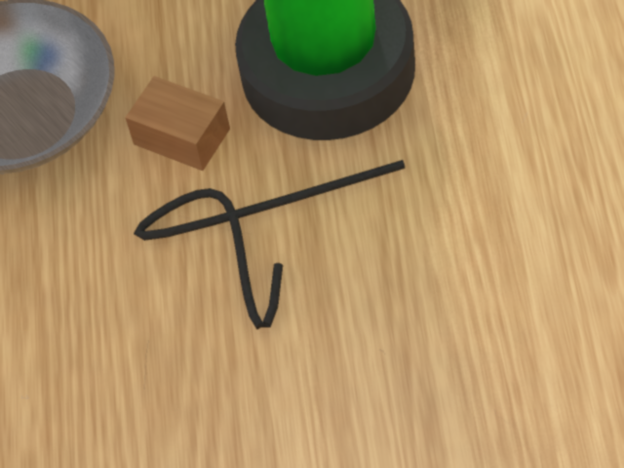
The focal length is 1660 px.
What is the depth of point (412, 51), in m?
0.91
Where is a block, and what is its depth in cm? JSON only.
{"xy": [177, 123], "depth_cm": 89.8}
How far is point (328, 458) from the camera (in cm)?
81.0
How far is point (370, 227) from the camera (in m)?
0.88
